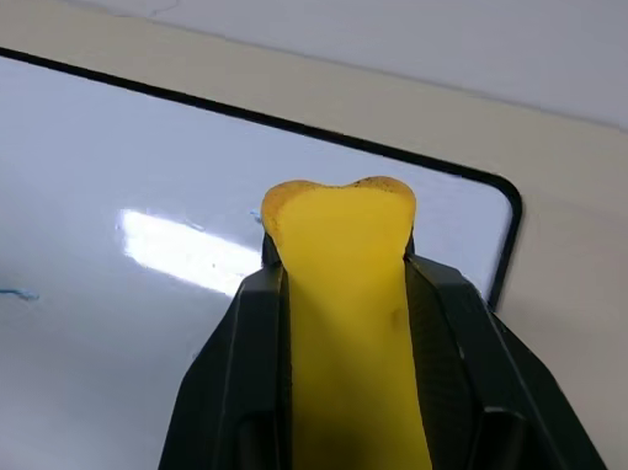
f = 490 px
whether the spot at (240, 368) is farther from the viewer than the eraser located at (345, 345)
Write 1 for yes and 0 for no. 0
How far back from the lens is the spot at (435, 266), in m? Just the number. 0.097
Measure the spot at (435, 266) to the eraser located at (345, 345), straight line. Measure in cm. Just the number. 2.4
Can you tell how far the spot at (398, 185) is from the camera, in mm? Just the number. 106
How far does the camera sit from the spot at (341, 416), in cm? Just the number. 9.0
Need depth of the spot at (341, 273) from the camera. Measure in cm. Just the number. 9.9
